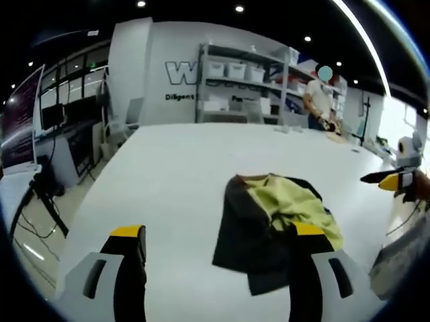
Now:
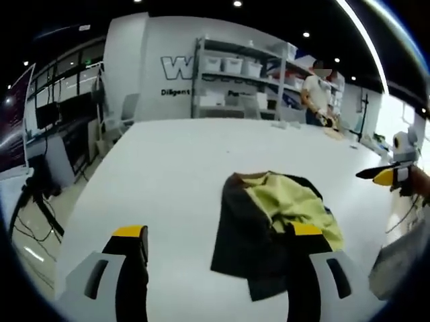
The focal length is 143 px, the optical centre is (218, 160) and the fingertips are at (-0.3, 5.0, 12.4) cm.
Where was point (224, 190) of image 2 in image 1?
[226, 191]
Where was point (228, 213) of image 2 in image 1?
[230, 213]
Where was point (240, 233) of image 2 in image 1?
[241, 231]
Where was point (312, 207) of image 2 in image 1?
[311, 207]
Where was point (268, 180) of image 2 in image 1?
[269, 182]
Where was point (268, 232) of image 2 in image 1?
[267, 229]
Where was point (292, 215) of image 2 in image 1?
[291, 213]
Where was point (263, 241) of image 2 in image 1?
[262, 238]
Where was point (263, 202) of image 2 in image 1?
[263, 201]
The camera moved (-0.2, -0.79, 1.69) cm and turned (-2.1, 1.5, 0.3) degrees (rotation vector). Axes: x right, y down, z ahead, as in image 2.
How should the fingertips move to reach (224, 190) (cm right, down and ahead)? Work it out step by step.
In image 1: (226, 191)
Lens distortion: small
With the camera's turn undone = (226, 191) rotated by (2.1, -1.5, -0.3) degrees = (222, 185)
Parallax in y = 185 - 190 = -5 px, too small to triangulate
Depth by eye ≈ 30.9 cm
Right of the camera = (x - centre x) × depth / focal length = (224 - 218) × 30.9 / 143 = 1.3 cm
Down from the camera = (y - centre y) × depth / focal length = (190 - 160) × 30.9 / 143 = 6.5 cm
Offset = (right, down, depth) - fingertips = (1.3, 6.5, 30.9) - (-0.3, 5.0, 12.4) = (1.6, 1.5, 18.5) cm
Between the fingers? no
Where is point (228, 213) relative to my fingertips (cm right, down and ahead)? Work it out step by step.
In image 1: (230, 213)
Lens distortion: small
With the camera's turn undone = (230, 213) rotated by (2.1, -1.5, -0.3) degrees = (226, 207)
Parallax in y = 207 - 213 = -6 px, too small to triangulate
Depth by eye ≈ 26.5 cm
Right of the camera ≈ 2.0 cm
Down from the camera ≈ 10.4 cm
Offset = (right, down, depth) - fingertips = (2.0, 10.4, 26.5) - (-0.3, 5.0, 12.4) = (2.3, 5.4, 14.1) cm
Between the fingers? no
